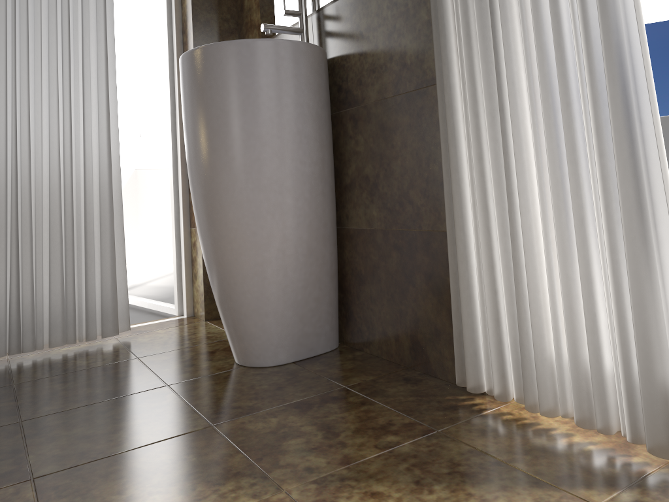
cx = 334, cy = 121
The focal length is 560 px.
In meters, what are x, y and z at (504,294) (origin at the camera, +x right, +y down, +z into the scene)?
(0.34, 0.35, 1.14)

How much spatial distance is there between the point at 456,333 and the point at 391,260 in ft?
1.08

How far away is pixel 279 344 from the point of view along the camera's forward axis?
156cm

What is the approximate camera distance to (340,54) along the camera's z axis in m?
1.76

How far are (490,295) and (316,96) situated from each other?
0.74 metres

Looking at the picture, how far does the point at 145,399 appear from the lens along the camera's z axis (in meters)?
1.38

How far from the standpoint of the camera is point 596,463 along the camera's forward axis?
92 cm

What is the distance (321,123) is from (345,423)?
2.56 ft

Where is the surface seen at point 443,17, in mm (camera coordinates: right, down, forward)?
(250, -237, 1299)

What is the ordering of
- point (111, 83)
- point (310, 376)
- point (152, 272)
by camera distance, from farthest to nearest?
point (152, 272) → point (111, 83) → point (310, 376)

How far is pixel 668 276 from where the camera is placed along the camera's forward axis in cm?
92

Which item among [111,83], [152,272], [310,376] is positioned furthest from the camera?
[152,272]

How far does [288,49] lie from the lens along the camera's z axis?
158 cm

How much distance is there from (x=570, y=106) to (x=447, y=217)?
0.39m

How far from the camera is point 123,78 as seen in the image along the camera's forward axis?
2884mm

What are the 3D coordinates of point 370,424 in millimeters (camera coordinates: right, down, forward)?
(72, 612, 1140)

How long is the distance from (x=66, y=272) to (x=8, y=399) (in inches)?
20.6

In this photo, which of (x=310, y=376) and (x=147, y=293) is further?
(x=147, y=293)

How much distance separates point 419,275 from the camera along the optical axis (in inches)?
56.7

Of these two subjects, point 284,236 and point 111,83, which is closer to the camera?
point 284,236

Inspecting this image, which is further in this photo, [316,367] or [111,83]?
[111,83]

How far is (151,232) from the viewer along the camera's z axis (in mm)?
2593

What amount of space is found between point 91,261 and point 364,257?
1.00 metres
